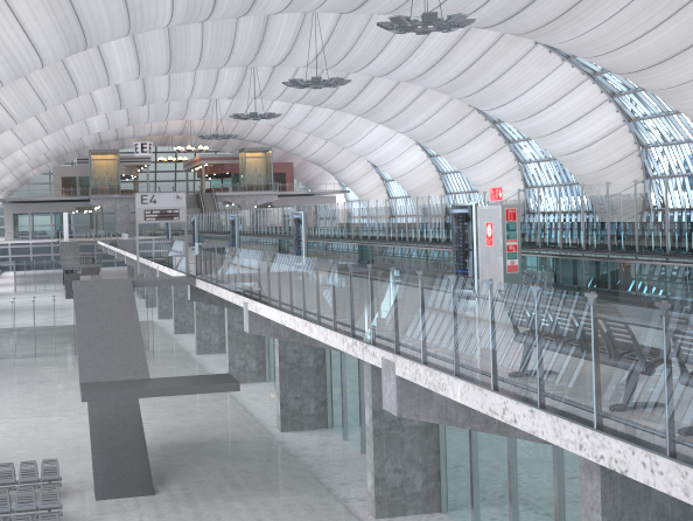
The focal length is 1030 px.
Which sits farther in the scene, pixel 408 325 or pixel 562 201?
pixel 562 201

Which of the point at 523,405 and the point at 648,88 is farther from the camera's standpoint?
the point at 648,88

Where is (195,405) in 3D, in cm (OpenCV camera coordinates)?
(-546, 523, 3743)

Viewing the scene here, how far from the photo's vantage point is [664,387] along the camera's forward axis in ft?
23.5

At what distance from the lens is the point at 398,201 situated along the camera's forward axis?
31721 millimetres

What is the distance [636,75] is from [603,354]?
50.4 metres

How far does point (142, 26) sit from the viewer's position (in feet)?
154

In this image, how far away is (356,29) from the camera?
63480 mm

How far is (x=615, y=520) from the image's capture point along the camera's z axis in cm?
1373

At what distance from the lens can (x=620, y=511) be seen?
13743 mm

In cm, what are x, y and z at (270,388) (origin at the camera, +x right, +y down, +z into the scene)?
(-306, 509, 4145)

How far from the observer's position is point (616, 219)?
19.6 m

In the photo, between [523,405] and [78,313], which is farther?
[78,313]

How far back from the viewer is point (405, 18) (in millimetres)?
40423

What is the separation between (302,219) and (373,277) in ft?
63.1

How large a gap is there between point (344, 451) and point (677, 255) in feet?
49.5

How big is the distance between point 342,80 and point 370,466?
37.4 m

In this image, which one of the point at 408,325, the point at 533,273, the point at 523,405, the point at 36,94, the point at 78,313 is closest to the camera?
the point at 523,405

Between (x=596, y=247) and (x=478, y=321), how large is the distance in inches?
424

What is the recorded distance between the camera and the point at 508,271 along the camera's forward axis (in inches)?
705

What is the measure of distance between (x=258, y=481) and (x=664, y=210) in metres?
13.2

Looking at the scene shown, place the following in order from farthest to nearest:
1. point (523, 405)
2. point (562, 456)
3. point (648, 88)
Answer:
point (648, 88), point (562, 456), point (523, 405)

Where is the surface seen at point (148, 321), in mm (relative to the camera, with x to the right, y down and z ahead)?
(-9778, 3023, 51014)
